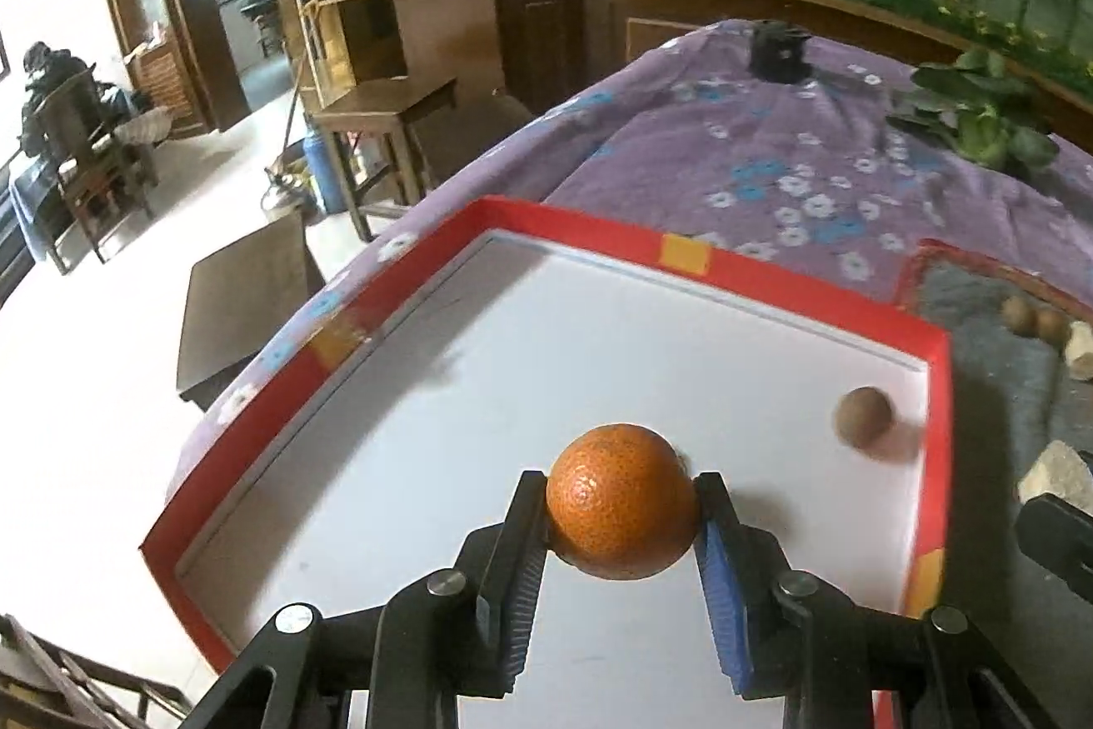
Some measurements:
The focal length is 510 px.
Q1. in the frame, does the brown round fruit at <863, 414> sit left or right of the orange at <622, 501>?
A1. right

Q2. In camera terms, the target is the purple flowered cloth at <798, 177>: what left/right, up/down and forward/back move should the orange at <622, 501> make to get there? Answer in cm. Count right and down and forward as positive.
A2. [+13.1, -16.4, +24.9]

Q3. To get to the leafy plant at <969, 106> in this view, which way must the purple flowered cloth at <798, 177> slide, left or right?
A3. right

Q4. Is the brown round fruit at <863, 414> down or up from the purple flowered cloth at <798, 177>, going by the image?
A4. down

Q5. does moving the orange at <622, 501> to the leafy plant mean bringing it closer to the camera or farther from the camera?
A5. farther

Q6. The purple flowered cloth at <798, 177> stays put; to reach it, must the brown round fruit at <863, 414> move farther from the camera or closer to it?
A6. farther

Q7. Is the orange at <622, 501> narrow enough to fit in a gripper that opens to 6 centimetres?
A7. yes

